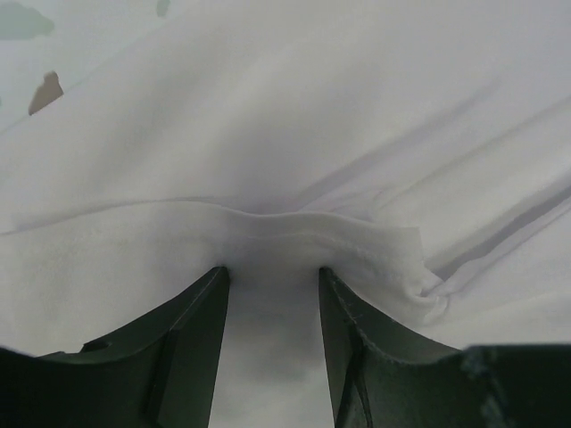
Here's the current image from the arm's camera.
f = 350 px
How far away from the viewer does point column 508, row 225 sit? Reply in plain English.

From the lens, point column 508, row 225 is about 15.0 cm away.

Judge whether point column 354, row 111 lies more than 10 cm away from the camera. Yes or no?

Yes.

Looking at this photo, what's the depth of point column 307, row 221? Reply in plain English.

The distance from the camera to point column 307, row 221 is 13.9 cm.

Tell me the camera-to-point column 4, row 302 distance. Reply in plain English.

The depth of point column 4, row 302 is 14.0 cm.

